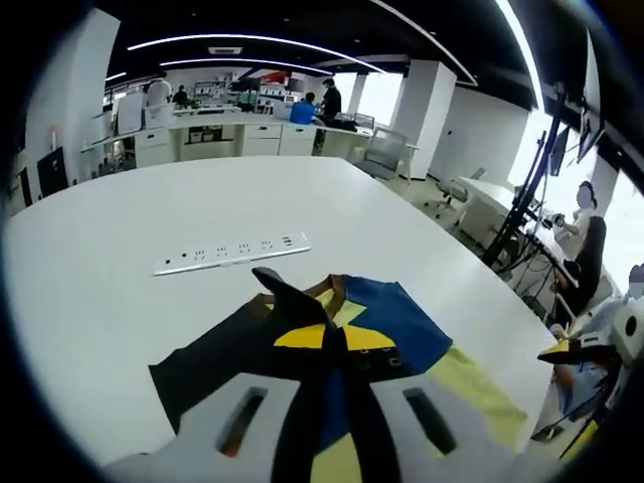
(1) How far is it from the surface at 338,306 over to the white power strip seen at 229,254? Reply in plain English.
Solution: approx 202 mm
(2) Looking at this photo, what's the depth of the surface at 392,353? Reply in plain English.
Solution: 78 mm.
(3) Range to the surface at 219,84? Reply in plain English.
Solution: Close to 4554 mm.
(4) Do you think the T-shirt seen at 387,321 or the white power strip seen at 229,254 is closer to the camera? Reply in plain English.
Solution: The T-shirt is in front.
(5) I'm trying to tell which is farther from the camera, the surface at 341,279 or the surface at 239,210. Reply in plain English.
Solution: The surface at 239,210, I'd say.
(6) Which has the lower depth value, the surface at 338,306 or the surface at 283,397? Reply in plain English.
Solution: The surface at 283,397 is in front.
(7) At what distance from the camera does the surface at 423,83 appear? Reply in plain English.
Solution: The surface at 423,83 sits about 3142 mm away.
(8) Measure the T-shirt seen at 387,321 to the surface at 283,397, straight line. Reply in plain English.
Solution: approx 265 mm
